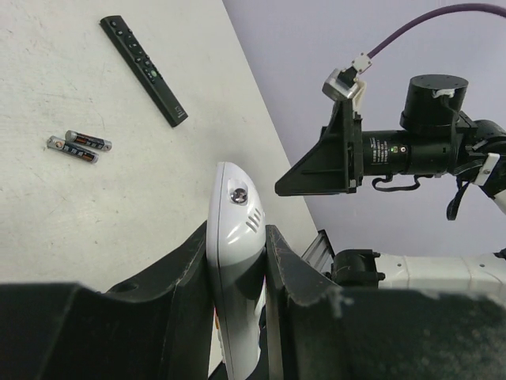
Q: Any idea how wide the slim black remote is? Reply in plain English.
A: The slim black remote: about 2.8 cm.
